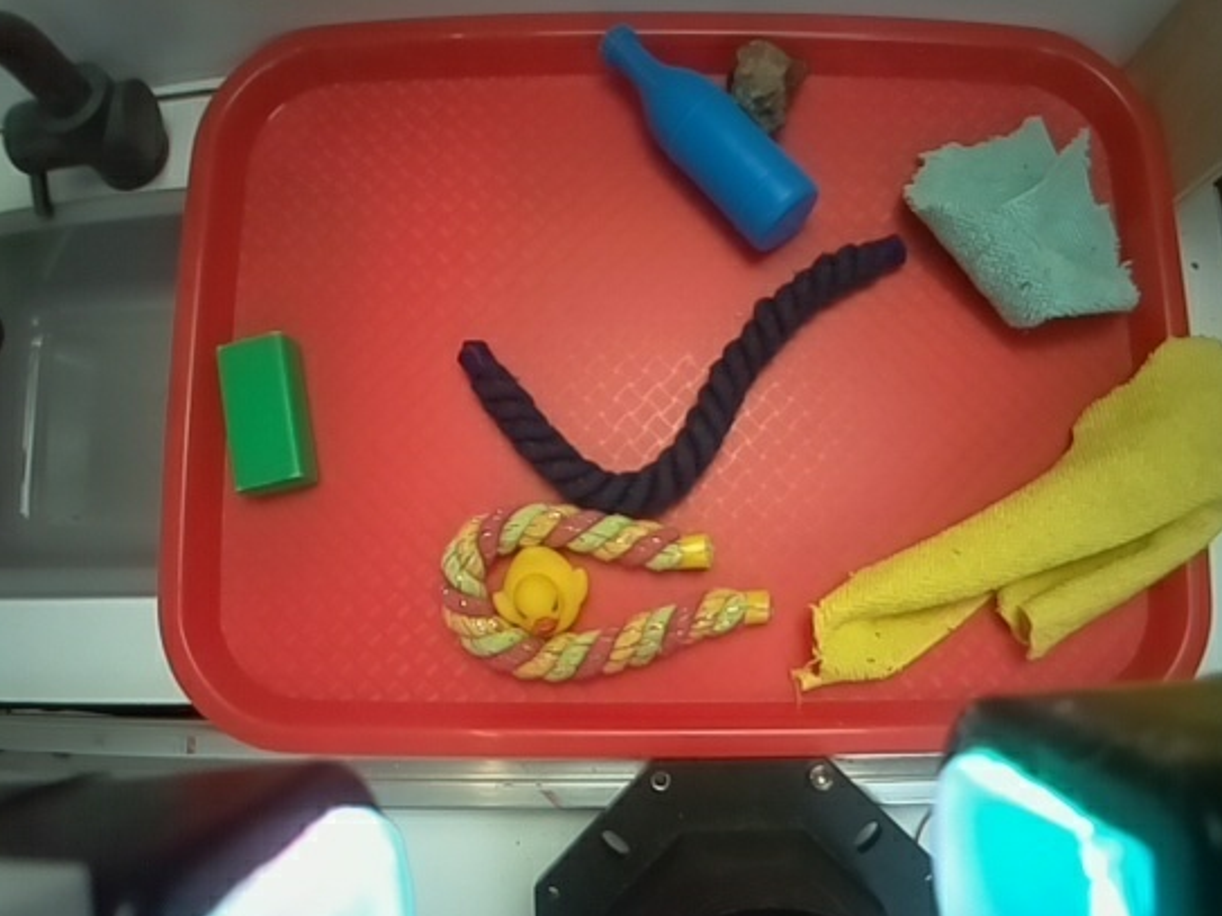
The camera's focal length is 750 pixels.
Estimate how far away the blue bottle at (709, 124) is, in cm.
28.2
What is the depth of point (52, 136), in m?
0.272
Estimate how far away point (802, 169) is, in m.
0.279
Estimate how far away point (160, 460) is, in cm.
29.0
